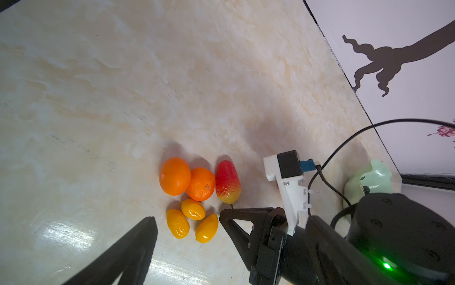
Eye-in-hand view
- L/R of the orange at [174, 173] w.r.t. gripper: left
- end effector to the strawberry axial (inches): 4.6
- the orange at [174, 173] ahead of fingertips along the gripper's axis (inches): 3.6
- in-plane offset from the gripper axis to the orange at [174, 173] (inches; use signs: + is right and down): (-2.5, 1.4)
